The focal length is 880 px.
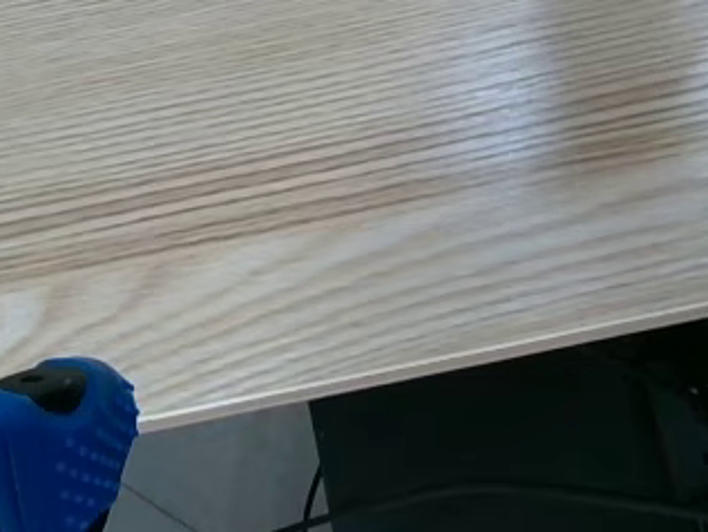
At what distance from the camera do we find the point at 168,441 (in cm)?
90.8

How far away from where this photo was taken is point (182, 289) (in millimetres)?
196

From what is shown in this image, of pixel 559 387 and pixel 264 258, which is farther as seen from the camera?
pixel 559 387

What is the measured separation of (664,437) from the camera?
1.310ft

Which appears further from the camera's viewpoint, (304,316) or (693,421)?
(693,421)

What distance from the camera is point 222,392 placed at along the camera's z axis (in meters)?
0.189

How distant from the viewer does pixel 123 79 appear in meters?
0.211

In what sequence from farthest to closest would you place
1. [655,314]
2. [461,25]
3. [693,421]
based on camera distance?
[693,421], [461,25], [655,314]

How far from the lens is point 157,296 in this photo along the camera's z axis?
0.196 metres

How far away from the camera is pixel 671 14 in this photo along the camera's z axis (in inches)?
8.34

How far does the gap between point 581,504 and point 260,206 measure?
26.1cm

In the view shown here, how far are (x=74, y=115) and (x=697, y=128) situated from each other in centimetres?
14.4

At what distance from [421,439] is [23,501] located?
327mm

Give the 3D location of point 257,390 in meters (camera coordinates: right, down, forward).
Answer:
(-0.021, 0.027, 0.189)

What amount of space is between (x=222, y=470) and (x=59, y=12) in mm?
737

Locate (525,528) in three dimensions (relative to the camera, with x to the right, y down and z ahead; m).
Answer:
(0.079, 0.121, 0.393)

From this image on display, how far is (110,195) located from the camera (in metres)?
0.203

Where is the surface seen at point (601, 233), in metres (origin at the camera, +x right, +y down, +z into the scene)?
(0.055, -0.007, 0.197)

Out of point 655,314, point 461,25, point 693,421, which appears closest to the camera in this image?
point 655,314

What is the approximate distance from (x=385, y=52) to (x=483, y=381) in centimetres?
23.2

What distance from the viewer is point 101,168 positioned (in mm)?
205

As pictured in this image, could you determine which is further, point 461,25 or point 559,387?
point 559,387

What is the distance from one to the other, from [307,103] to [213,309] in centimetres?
5.3
